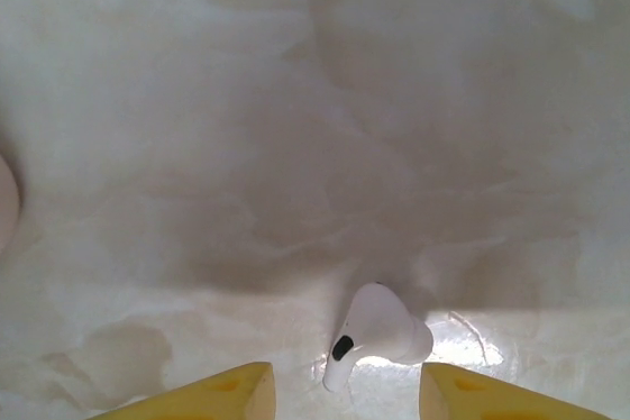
- fingertip-to-earbud @ <381, 329> distance (centimeters): 1.7
- alignment offset from the gripper axis to the pale pink oval case @ <1, 189> (centimeters; positive means right and up): (-8.4, 3.2)
- the pale pink oval case @ <1, 189> forward separation from the fingertips along the gripper's pointing direction (centimeters): 3.0
